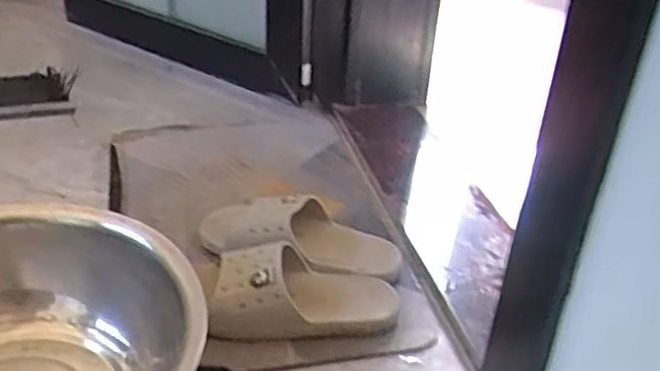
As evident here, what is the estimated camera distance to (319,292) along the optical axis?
792 mm

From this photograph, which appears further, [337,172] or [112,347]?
[337,172]

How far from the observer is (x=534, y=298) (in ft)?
1.925

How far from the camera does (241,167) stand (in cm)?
105.4

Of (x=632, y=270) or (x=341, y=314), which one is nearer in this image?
(x=632, y=270)

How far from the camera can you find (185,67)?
4.336 ft

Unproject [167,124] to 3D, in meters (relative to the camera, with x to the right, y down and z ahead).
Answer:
(-0.274, -0.103, 1.153)

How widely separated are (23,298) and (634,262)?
1.910ft

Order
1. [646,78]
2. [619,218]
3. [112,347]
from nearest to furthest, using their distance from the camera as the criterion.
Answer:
[646,78] → [619,218] → [112,347]

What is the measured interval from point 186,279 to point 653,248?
0.412 meters

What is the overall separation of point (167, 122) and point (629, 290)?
82.2 cm

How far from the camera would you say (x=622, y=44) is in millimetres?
440

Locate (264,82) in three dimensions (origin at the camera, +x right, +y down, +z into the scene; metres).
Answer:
(-0.115, -0.180, 1.203)

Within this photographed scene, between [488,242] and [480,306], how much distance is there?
13.1 cm

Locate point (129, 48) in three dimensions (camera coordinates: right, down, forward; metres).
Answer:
(-0.411, -0.280, 1.401)

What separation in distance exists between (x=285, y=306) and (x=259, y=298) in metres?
0.029

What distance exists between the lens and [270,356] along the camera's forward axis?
734mm

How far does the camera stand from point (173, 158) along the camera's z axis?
3.526ft

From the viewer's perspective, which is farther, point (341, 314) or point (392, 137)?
point (392, 137)

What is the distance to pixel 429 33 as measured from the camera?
116.3 cm

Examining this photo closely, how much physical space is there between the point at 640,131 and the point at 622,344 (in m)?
0.190

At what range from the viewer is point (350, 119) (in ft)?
3.965

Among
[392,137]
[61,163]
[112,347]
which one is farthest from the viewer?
[392,137]
